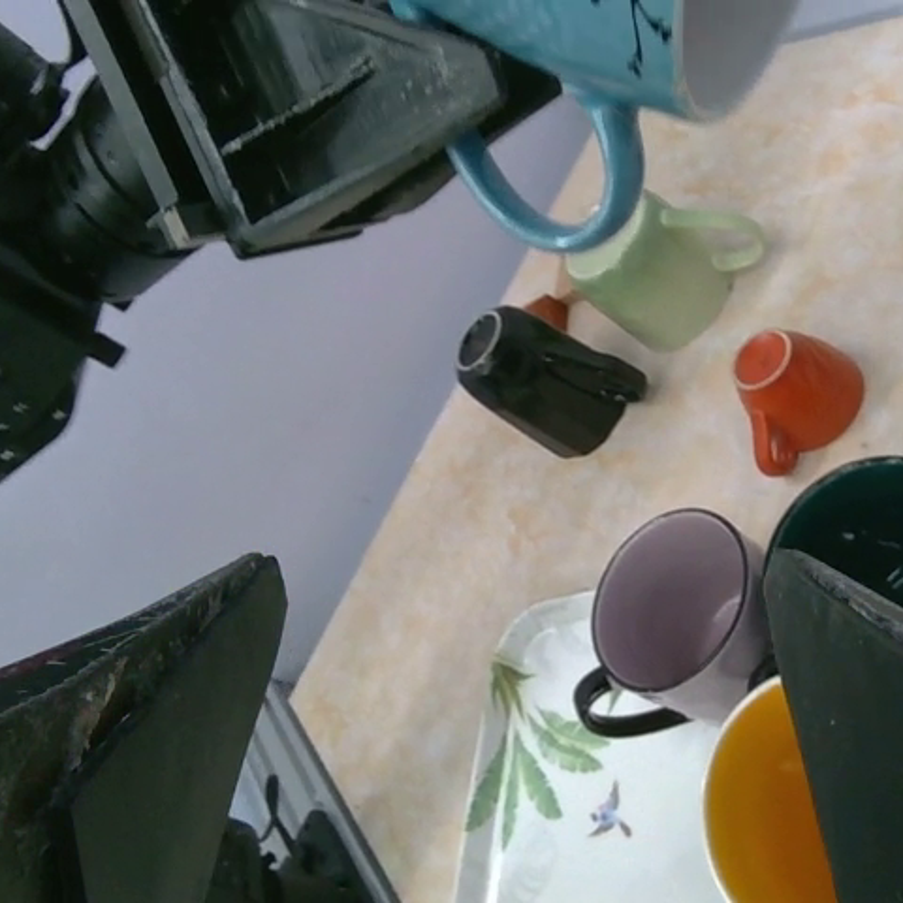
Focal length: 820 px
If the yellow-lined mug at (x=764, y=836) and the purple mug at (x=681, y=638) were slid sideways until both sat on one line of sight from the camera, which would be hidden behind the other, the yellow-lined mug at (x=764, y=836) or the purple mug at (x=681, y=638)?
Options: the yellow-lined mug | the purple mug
the purple mug
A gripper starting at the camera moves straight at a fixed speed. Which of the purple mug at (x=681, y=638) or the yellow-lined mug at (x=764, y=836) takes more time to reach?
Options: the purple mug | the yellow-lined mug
the purple mug
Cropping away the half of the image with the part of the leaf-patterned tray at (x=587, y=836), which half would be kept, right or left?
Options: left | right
left
